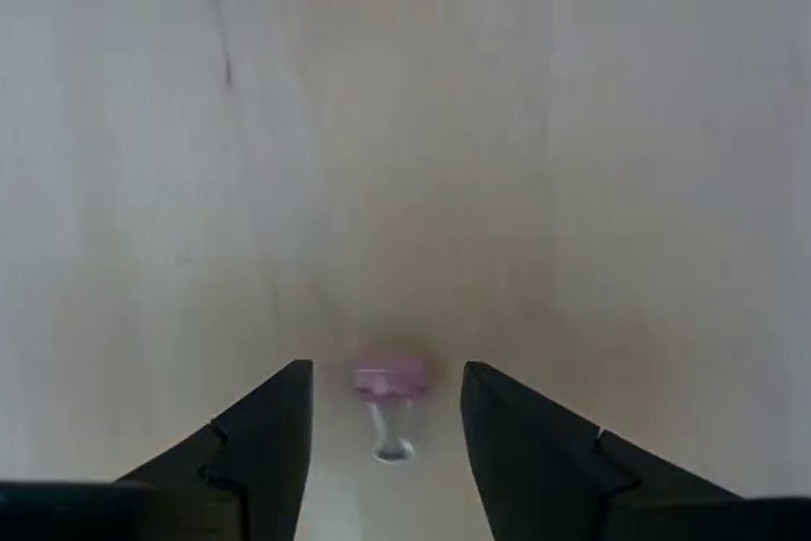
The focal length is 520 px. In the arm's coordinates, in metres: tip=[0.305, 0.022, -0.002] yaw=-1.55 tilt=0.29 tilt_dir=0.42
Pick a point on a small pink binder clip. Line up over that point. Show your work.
Small pink binder clip: pixel (389, 382)
Where the gripper would land: (388, 372)
Error right in the image: about 0.000 m
Error up in the image: about -0.002 m
Image right, in the arm's axes = (cos(yaw), sin(yaw)) = (cos(-1.55), sin(-1.55)) = (0.021, -1.000)
Image up, in the arm's axes = (-sin(yaw), cos(yaw)) = (1.000, 0.021)
Move = error right * image right + error up * image up = 0.000 * (0.021, -1.000) + (-0.002) * (1.000, 0.021) = (-0.002, 0.000) m
Target = tip + move = (0.305, 0.022) + (-0.002, 0.000) = (0.303, 0.022) m
Distance to move = sqrt((-0.002)^2 + 0.000^2) = 0.002 m
Already lined up (within 0.02 m)? 0.002 < 0.02, so yes
